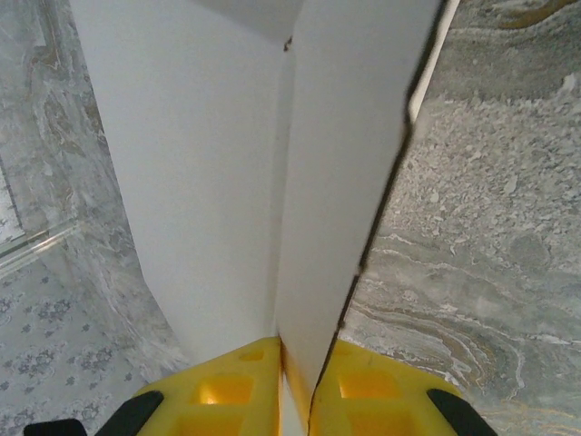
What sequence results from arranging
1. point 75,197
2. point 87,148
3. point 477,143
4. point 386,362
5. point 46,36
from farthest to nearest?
point 75,197
point 87,148
point 46,36
point 477,143
point 386,362

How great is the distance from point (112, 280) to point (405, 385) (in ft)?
1.340

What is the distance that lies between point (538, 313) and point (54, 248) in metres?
0.564

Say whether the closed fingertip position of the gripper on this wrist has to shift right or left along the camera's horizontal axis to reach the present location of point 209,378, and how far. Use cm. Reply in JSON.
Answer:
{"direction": "left", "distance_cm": 1.8}

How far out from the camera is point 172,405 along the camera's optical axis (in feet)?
0.198

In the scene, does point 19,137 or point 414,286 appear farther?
point 19,137

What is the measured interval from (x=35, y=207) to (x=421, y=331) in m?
0.484

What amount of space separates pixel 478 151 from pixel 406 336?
0.307ft

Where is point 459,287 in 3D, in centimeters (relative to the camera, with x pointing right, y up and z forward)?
(6.3, -2.6, 13.1)

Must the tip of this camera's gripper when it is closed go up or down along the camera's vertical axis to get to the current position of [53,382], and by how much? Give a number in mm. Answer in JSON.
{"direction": "down", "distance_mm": 229}

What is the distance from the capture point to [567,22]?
0.079 m

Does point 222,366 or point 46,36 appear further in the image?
point 46,36

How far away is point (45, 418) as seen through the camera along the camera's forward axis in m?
0.540

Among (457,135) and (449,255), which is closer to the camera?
(457,135)

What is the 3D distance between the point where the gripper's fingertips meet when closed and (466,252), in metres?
0.070

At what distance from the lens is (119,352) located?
62.4 centimetres

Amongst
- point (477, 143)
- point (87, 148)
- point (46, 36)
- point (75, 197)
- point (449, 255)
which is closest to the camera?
point (477, 143)

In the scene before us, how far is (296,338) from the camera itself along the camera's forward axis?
0.086 meters

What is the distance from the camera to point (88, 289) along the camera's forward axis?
49.6cm

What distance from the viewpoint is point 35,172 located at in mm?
371

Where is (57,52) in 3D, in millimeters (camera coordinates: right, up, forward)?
(-147, 104, 220)

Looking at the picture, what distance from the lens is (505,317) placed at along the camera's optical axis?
0.414 ft

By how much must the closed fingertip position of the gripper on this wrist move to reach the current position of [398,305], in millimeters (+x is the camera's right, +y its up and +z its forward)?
(46, -3, 61)

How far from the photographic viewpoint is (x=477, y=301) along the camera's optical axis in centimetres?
12.9

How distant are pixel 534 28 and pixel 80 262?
50.0 cm

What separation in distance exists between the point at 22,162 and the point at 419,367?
0.436 m

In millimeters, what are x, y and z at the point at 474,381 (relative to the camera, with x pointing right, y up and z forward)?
(78, -70, 150)
